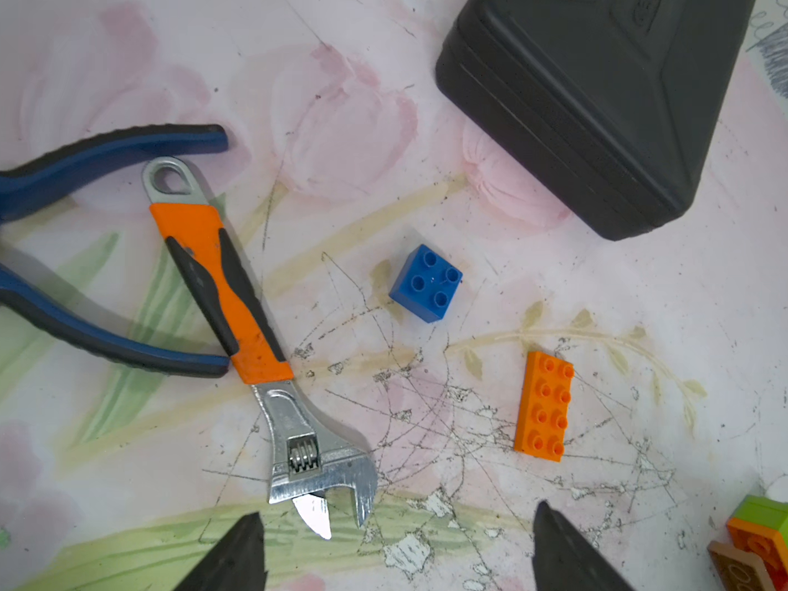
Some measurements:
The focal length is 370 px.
**If this photo were flipped upside down, would the blue square lego brick @ column 428, row 280 appear above the orange brick @ column 547, row 382?**
no

**The blue square lego brick @ column 428, row 280 is not as close as the orange brick @ column 547, row 382 to which side edge of the photo, left or right?**
right

**Of the blue square lego brick @ column 428, row 280 or the orange brick @ column 547, row 382, which would a left-moving sweep hit last?**
the blue square lego brick

